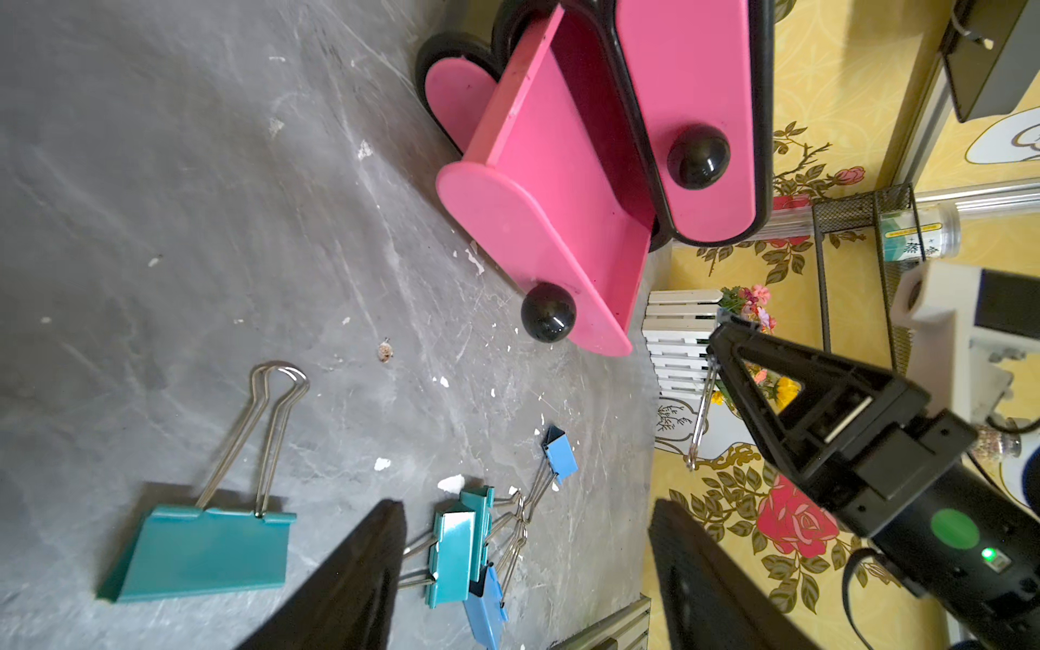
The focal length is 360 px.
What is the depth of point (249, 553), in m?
0.141
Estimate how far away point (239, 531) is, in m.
0.141
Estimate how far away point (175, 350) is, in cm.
13.4
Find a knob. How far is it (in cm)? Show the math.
Location: (699, 156)
Edge pixels: (678, 137), (719, 178)
Apparent span = √((719 − 678)² + (178 − 137)²) = 58 px
Actual span ≈ 2.9 cm
Distance from the camera = focal length × actual span / apparent span = 360 × 2.9 / 58 = 18.0 cm
